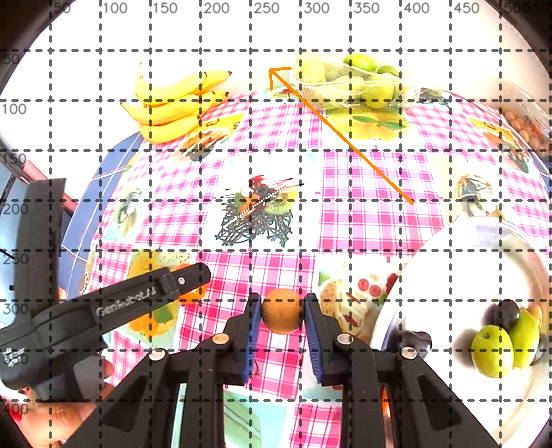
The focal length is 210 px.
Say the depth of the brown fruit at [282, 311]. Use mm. 112 mm
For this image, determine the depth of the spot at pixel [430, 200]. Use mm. 166 mm
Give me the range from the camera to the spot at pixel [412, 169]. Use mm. 183 mm
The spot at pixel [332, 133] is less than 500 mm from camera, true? yes
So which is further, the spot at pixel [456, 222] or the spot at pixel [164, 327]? the spot at pixel [164, 327]
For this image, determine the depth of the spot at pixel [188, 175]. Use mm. 269 mm
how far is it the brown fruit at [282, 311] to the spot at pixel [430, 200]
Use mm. 175 mm
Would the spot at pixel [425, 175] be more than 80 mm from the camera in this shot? yes
